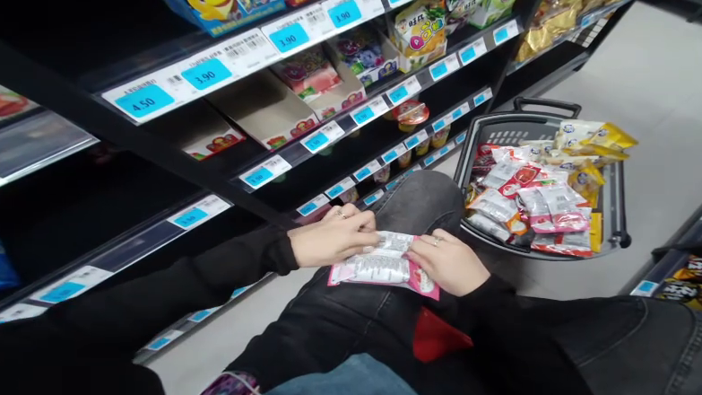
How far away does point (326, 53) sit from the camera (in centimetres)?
50.0

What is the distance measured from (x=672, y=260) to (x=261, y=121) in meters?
1.222

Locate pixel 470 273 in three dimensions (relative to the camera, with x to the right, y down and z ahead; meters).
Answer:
(0.140, 0.118, 0.318)

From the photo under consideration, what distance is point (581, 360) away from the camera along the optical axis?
0.296m

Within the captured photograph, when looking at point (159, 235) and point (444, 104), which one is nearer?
point (159, 235)

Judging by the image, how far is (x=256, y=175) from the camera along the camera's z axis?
514 millimetres

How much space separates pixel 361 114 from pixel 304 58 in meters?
0.145

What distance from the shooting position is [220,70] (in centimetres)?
32.2

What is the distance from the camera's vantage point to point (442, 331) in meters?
0.427

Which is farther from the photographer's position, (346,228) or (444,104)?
(444,104)

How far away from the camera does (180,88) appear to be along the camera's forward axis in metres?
0.316

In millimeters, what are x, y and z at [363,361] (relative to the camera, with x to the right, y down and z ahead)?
(14, 224, 297)

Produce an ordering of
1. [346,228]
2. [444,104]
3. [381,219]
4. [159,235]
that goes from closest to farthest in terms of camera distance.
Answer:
[346,228] → [381,219] → [159,235] → [444,104]

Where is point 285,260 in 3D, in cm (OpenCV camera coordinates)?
(-6.6, 8.8, 31.6)

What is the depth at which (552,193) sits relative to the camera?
54.7 centimetres

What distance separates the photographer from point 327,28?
0.343m

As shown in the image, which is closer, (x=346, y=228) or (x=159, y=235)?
(x=346, y=228)

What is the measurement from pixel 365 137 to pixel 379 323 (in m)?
0.615

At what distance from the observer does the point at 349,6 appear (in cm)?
34.2

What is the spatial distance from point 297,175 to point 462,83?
525 millimetres

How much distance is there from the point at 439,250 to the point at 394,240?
0.061 meters

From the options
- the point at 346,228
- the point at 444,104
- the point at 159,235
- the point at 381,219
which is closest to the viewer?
the point at 346,228

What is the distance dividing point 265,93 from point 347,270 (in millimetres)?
480
